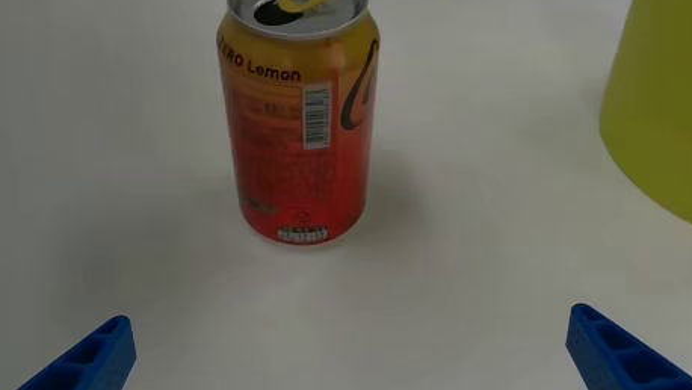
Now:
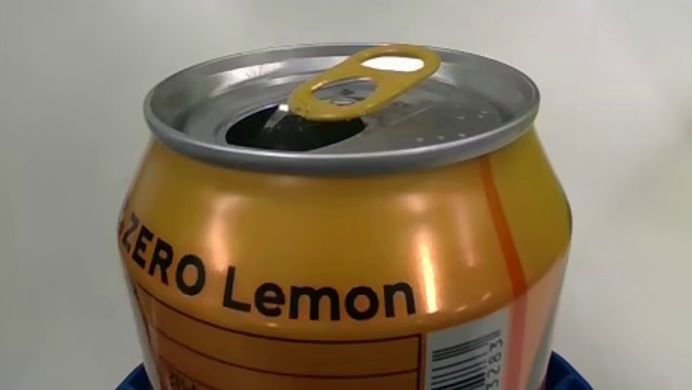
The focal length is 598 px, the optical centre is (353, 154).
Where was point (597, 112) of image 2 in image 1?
[517, 77]
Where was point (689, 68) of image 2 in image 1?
[594, 60]
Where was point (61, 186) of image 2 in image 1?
[46, 60]
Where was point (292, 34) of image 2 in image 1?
out of view
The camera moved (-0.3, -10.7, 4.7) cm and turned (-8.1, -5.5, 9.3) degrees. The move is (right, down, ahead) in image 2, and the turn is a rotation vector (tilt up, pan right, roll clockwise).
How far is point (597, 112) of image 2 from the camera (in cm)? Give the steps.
In image 1: (517, 77)
Lens distortion: small
Without the rotation = (517, 77) rotated by (8.1, 5.5, -9.3) degrees = (564, -47)
Parallax in y = -47 - 112 = -159 px
Pixels from centre = -47 - 154 = -201 px
Depth = (focal length * move down - pixels from centre * move ahead) / parallax = (598 * (-10.7) - (-201) * 4.7) / (-159) = (-6398.6 - (-944.7)) / (-159) = -5453.9 / (-159) = 34.3 cm
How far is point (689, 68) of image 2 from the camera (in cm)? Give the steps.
In image 1: (594, 60)
Lens distortion: small
Without the rotation = (594, 60) rotated by (8.1, 5.5, -9.3) degrees = (647, -82)
Parallax in y = -82 - 68 = -150 px
Pixels from centre = -82 - 154 = -236 px
Depth = (focal length * move down - pixels from centre * move ahead) / parallax = (598 * (-10.7) - (-236) * 4.7) / (-150) = (-6398.6 - (-1109.2)) / (-150) = -5289.4 / (-150) = 35.3 cm
